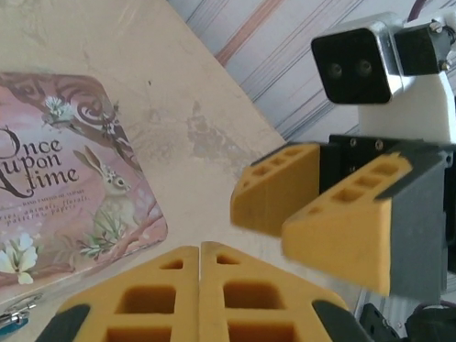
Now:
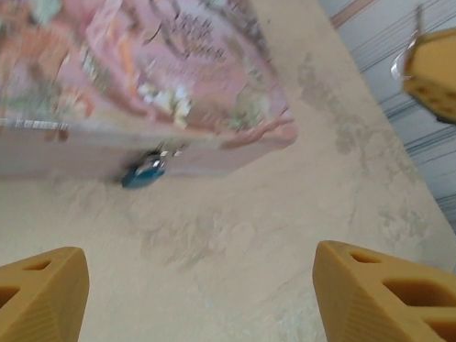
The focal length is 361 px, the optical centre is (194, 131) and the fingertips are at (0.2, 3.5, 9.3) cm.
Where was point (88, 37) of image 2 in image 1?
out of view
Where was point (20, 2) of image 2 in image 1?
out of view
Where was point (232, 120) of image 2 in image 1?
[89, 247]
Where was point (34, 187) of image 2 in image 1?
out of view
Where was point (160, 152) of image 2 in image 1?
[10, 314]
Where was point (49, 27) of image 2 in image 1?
out of view
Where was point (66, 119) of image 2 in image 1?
out of view
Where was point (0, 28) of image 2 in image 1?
out of view
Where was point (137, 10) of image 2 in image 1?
out of view
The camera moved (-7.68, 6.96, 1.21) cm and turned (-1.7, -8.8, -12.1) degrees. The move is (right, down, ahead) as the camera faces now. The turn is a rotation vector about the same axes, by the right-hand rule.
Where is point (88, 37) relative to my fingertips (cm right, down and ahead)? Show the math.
In image 1: out of view, so can't triangulate
Depth by eye ≈ 21.2 cm
Right of the camera = (x − centre x) × depth ÷ focal length = (88 − 194) × 21.2 ÷ 361 = -6.2 cm
Down from the camera = (y − centre y) × depth ÷ focal length = (37 − 131) × 21.2 ÷ 361 = -5.5 cm
From the fingertips = (right, down, depth) − fingertips = (-6.2, -5.5, 21.2) − (0.2, 3.5, 9.3) = (-6.4, -9.0, 11.9) cm
Is that point where the fingertips would close? no
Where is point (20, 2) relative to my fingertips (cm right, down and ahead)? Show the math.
In image 1: out of view, so can't triangulate
Depth by eye ≈ 19.3 cm
Right of the camera = (x − centre x) × depth ÷ focal length = (20 − 194) × 19.3 ÷ 361 = -9.3 cm
Down from the camera = (y − centre y) × depth ÷ focal length = (2 − 131) × 19.3 ÷ 361 = -6.9 cm
From the fingertips = (right, down, depth) − fingertips = (-9.3, -6.9, 19.3) − (0.2, 3.5, 9.3) = (-9.5, -10.4, 10.0) cm
Is that point where the fingertips would close? no
